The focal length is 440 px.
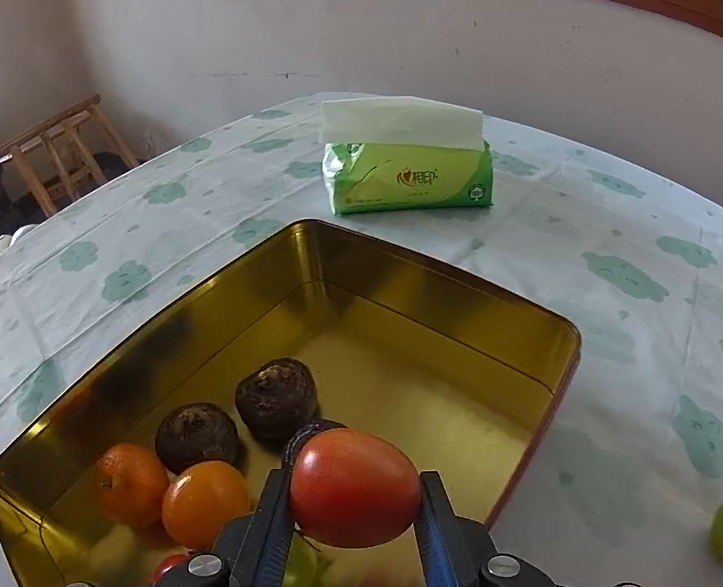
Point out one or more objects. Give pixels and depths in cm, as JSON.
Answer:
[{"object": "red tomato", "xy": [353, 489], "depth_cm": 9.6}]

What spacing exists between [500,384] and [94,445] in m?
0.217

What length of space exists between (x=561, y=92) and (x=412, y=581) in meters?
0.782

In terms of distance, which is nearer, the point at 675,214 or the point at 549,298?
the point at 549,298

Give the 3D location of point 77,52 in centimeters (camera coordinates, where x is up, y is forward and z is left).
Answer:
(161.7, 201.9, 172.0)

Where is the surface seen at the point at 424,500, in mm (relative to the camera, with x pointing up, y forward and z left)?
(-50, 98, -16)

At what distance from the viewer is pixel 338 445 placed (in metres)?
0.104

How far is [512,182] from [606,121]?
0.408 metres

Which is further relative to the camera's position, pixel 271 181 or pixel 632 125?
pixel 632 125

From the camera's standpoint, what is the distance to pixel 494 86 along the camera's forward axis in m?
0.749

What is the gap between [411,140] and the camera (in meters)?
0.332

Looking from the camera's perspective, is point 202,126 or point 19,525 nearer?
point 19,525

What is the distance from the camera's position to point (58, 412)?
164mm

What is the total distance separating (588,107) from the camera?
64.3 centimetres

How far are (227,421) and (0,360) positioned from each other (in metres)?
0.241

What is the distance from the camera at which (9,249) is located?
420 mm

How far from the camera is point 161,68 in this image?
151.3cm

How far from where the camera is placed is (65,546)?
15.2 cm
